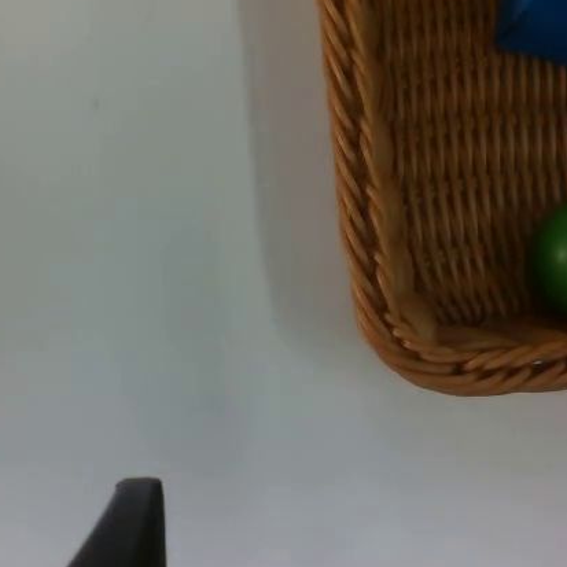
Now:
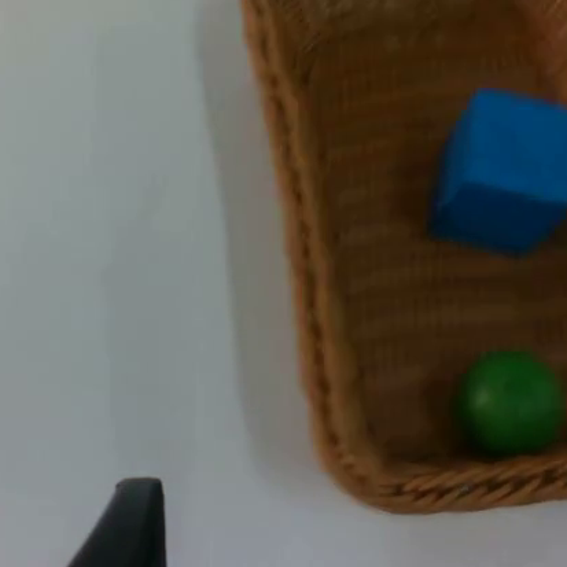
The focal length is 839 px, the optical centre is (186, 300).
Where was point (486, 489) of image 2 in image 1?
[566, 365]
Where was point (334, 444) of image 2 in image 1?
[380, 312]
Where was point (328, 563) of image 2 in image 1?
[366, 438]
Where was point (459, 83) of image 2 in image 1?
out of view
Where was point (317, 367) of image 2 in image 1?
[361, 218]
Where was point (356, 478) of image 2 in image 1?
[407, 354]
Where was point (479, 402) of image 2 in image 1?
[559, 258]
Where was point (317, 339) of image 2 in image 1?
[361, 184]
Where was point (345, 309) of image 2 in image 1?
[391, 142]
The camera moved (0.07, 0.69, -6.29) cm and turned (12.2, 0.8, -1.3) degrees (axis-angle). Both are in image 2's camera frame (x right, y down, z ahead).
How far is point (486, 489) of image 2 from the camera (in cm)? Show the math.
Same point in image 1: (566, 365)
Lens distortion: small
With the camera's turn undone = (566, 365) rotated by (-12.2, -0.8, 1.3) degrees = (564, 559)
Disparity in x = 564 - 486 = 78 px
Pixels from centre = 564 - 186 = 378 px
Depth = (focal length × move right - pixels from centre × move ahead) / disparity = (839 × 0.07 - 378 × (-6.29)) / 78 = (58.73 - (-2377.62)) / 78 = 2436.35 / 78 = 31.2 cm
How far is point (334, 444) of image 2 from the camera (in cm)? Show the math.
Same point in image 1: (380, 312)
Lens distortion: small
With the camera's turn undone = (380, 312) rotated by (-12.2, -0.8, 1.3) degrees = (370, 498)
Disparity in y = 498 - 444 = 54 px
Pixels from centre = 498 - 300 = 198 px
Depth = (focal length × move down - pixels from centre × move ahead) / disparity = (839 × 0.69 - 198 × (-6.29)) / 54 = (578.91 - (-1245.42)) / 54 = 1824.33 / 54 = 33.8 cm
